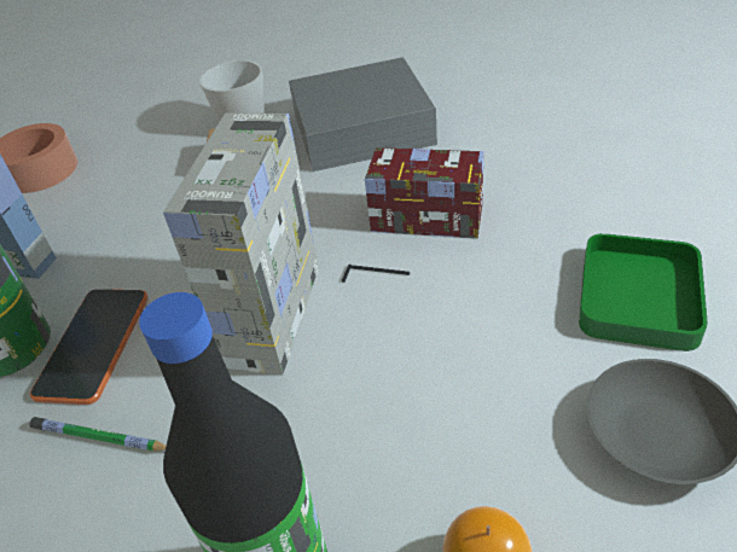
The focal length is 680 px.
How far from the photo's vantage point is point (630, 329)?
647 millimetres

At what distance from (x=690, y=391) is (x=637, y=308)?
11.0 cm

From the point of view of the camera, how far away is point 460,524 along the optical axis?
493 millimetres

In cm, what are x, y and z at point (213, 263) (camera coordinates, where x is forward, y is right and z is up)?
(57.5, -13.1, 1.0)

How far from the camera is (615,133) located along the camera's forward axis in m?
0.911

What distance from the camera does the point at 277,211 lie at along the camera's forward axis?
2.042ft

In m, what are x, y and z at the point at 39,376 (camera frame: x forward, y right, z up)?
(0.688, -0.333, -0.101)

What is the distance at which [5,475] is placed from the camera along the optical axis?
61.7 centimetres

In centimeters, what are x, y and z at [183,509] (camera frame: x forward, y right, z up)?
(38.5, -10.4, -13.0)

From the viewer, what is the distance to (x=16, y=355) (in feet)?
2.259

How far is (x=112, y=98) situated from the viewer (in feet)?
3.689

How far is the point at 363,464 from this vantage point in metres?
0.593

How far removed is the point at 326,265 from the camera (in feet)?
2.555
